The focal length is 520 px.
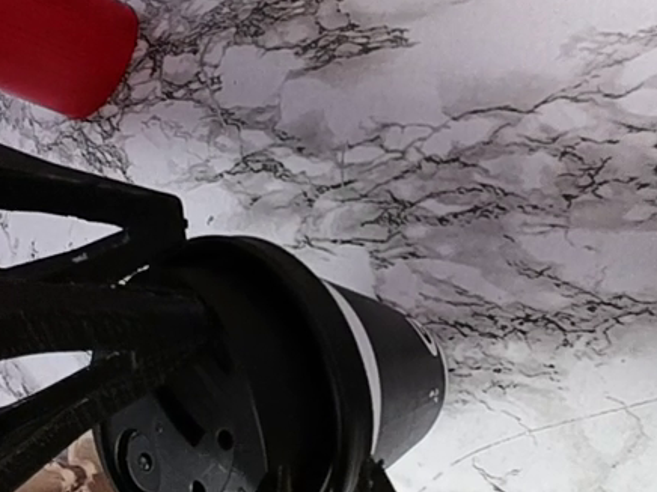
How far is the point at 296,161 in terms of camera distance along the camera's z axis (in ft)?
0.859

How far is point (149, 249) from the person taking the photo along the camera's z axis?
4.96 inches

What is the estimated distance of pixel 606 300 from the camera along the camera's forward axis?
180mm

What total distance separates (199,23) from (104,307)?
290 millimetres

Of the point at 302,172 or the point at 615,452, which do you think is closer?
the point at 615,452

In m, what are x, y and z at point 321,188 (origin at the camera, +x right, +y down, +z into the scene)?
(-0.003, -0.028, 0.252)

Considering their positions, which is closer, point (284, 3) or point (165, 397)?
point (165, 397)

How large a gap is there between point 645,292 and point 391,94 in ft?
0.475

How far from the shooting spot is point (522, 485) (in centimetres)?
18.4

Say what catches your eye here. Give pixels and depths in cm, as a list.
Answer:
- lid (172, 465): 11.4 cm

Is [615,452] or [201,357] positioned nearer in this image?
[201,357]

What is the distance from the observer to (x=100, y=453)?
130 millimetres

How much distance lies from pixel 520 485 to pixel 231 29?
0.295 meters

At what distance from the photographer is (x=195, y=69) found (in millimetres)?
315

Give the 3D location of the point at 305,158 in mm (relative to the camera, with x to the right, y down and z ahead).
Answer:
(-12, -44, 260)

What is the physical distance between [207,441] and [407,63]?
0.642ft

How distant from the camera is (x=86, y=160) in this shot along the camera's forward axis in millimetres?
363

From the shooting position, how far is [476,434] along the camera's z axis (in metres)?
0.197
